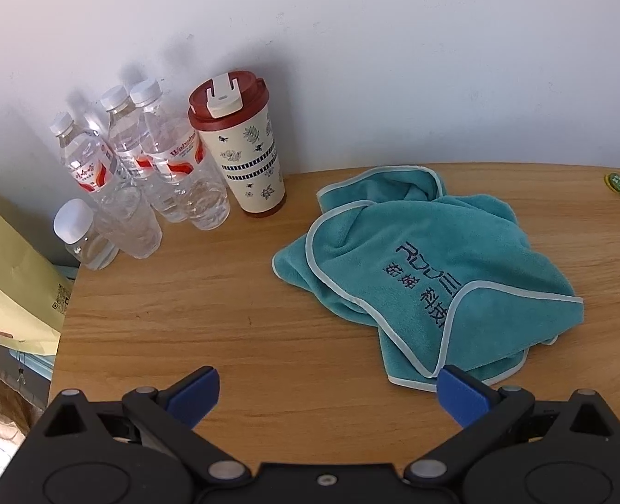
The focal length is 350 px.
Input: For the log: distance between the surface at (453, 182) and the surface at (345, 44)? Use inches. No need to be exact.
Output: 9
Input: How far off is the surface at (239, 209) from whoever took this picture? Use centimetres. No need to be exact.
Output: 48
